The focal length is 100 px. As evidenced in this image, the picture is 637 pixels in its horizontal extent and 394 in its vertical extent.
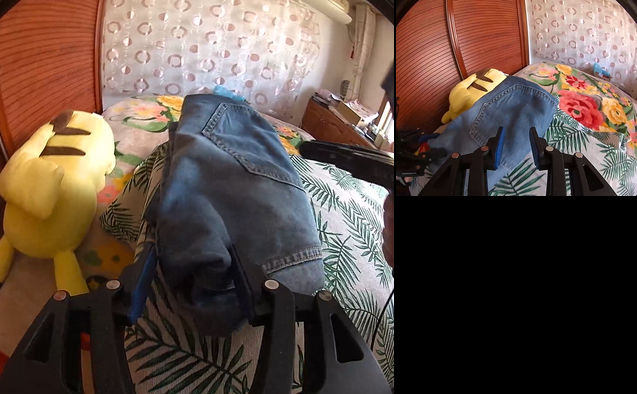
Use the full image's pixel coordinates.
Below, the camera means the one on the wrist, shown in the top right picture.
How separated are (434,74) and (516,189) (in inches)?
24.82

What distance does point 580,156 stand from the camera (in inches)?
2.41

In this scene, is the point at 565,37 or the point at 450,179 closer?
the point at 450,179

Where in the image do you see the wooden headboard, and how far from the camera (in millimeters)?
(469,35), 509 millimeters

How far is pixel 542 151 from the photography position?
0.075 m

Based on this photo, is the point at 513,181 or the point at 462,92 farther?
the point at 462,92

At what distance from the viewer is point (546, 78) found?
80.5cm

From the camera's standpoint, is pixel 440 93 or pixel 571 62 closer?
pixel 440 93

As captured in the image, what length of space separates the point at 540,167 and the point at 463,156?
64 millimetres

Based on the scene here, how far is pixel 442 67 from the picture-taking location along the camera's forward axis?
0.460 metres

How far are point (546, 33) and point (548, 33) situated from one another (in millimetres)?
34

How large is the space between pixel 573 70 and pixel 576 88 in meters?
0.334

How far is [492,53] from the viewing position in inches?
28.29

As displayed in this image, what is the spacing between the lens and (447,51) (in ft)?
1.477

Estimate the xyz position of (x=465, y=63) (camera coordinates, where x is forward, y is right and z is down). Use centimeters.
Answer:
(57.2, -32.0, -22.3)

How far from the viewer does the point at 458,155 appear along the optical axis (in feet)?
0.209

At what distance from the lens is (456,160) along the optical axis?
0.057m

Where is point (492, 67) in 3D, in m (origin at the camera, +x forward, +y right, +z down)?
(0.757, -0.190, -0.242)
